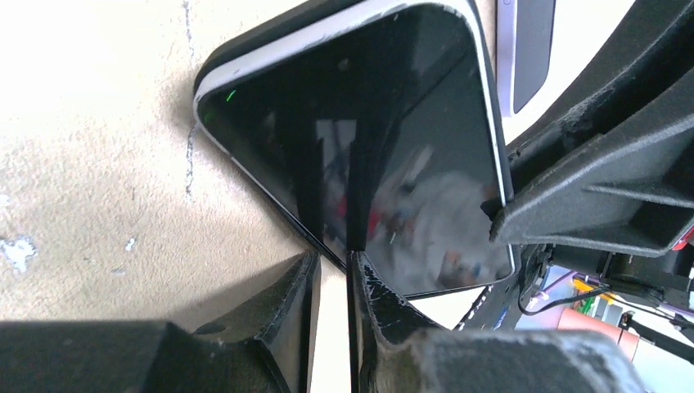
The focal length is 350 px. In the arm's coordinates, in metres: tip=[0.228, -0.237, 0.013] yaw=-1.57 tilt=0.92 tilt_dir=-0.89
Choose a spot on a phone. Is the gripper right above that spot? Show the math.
Phone: at (393, 139)
Spot straight below the gripper: (333, 259)
Gap right in the image ≈ -0.010 m (as if seen from straight overhead; perspective puts the point's pixel right of the landing spot)
Gap up in the image ≈ 0.054 m
Image right, in the arm's axes = (cos(yaw), sin(yaw)) = (cos(-1.57), sin(-1.57)) = (0.001, -1.000)
Image up, in the arm's axes = (-sin(yaw), cos(yaw)) = (1.000, 0.001)
Move = gap right × image right + gap up × image up = -0.010 × (0.001, -1.000) + 0.054 × (1.000, 0.001) = (0.054, 0.010) m
New position = tip + move = (0.228, -0.237) + (0.054, 0.010) = (0.282, -0.227) m
Distance to move = √(0.054² + 0.010²) = 0.055 m
Lined up (within 0.02 m)? 0.055 ≥ 0.02, so no
